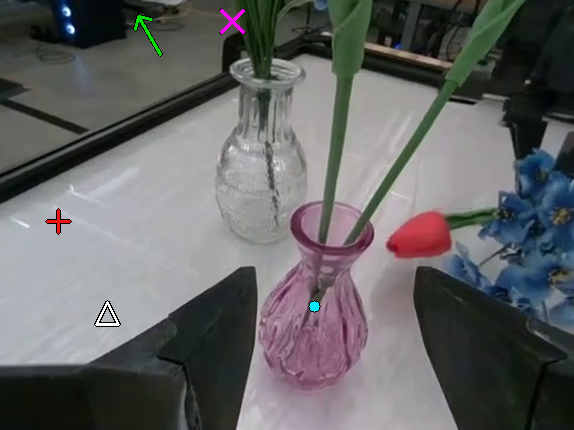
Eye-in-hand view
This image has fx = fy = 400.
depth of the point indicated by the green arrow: 3597 mm
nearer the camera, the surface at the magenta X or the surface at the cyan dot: The surface at the cyan dot
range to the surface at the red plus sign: 330 mm
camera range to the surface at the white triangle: 265 mm
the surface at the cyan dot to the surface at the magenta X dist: 4246 mm
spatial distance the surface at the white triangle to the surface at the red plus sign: 111 mm
